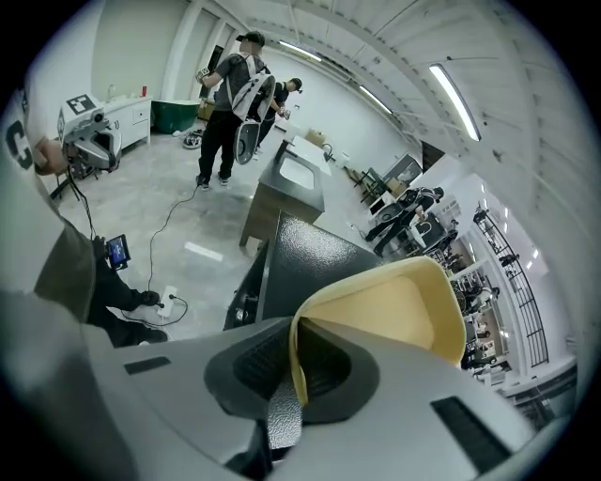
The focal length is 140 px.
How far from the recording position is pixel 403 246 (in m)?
2.552

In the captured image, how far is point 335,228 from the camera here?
2420 millimetres

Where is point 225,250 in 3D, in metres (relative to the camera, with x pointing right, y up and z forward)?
(-0.688, -0.035, 1.279)

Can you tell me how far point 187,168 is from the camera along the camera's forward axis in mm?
1528

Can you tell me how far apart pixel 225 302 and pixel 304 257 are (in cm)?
110.8

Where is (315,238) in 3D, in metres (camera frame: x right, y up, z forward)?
(0.035, 0.016, 0.267)

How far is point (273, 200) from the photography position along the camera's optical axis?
918 millimetres

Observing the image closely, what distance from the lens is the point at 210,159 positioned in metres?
1.309

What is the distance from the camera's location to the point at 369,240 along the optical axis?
2.810 metres

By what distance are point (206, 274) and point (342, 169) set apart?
5.744m

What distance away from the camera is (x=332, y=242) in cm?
28.7

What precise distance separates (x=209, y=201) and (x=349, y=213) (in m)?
2.734

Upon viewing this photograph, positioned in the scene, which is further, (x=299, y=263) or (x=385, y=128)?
(x=385, y=128)

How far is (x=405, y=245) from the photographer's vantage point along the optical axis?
253.0 cm

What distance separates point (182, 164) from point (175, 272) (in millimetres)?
1614

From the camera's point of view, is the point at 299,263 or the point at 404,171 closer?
the point at 299,263

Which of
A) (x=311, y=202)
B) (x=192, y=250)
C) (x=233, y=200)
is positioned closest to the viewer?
(x=311, y=202)

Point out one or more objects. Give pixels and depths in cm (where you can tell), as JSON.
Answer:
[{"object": "mini fridge", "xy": [300, 258], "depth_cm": 22.2}, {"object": "container", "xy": [404, 315]}]
